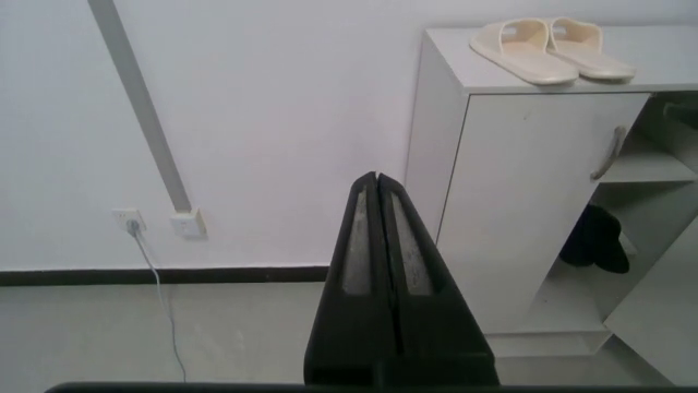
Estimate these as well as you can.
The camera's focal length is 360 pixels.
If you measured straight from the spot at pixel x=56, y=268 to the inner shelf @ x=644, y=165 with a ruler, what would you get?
139.7 cm
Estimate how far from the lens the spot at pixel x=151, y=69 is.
63.6 cm
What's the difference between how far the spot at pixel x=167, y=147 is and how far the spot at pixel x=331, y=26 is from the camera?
12.8 cm
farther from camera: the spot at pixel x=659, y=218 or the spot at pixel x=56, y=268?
the spot at pixel x=56, y=268
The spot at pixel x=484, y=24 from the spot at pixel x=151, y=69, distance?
60.2 cm
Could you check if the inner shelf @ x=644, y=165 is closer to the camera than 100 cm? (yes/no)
yes
